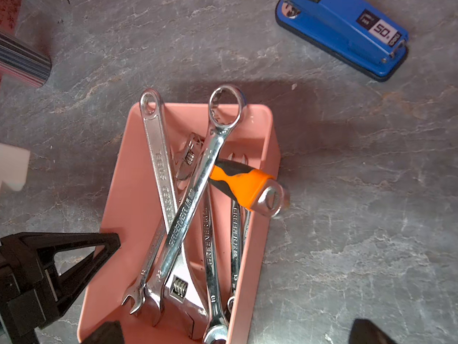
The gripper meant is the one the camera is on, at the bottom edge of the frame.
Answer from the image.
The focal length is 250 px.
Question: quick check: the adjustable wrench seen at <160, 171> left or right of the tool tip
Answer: Left

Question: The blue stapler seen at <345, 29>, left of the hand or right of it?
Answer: Right

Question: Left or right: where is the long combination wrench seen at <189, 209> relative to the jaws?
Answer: Left

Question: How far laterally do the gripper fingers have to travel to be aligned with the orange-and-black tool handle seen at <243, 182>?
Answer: Right: 0.7 centimetres

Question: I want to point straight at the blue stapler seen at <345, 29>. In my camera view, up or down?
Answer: Up

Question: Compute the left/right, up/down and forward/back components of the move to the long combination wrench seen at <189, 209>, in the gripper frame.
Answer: Left: 4.4 centimetres, then down: 3.1 centimetres, then forward: 14.8 centimetres

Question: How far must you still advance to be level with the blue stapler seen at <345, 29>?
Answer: 21.4 centimetres

